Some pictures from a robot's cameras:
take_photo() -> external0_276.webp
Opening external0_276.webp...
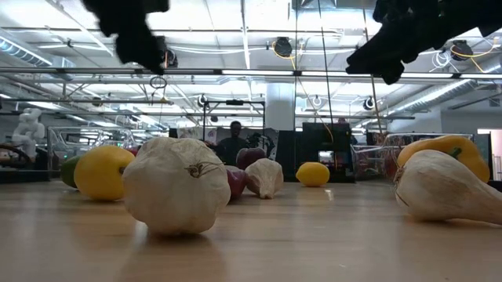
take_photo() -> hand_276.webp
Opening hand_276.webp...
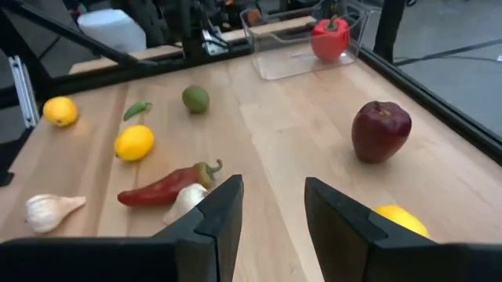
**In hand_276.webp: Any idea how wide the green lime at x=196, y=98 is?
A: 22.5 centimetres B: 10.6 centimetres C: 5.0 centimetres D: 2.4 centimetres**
C: 5.0 centimetres

